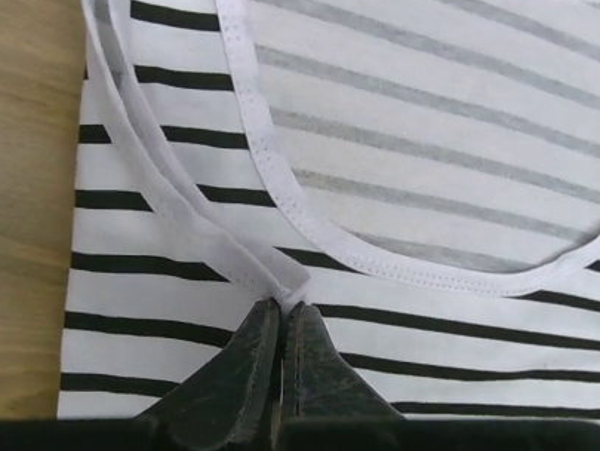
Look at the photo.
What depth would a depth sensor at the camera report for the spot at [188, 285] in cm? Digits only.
18.9
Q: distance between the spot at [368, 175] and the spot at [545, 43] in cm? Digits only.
9.0
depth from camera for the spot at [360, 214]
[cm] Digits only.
21.2
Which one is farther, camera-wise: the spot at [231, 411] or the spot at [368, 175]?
spot at [368, 175]
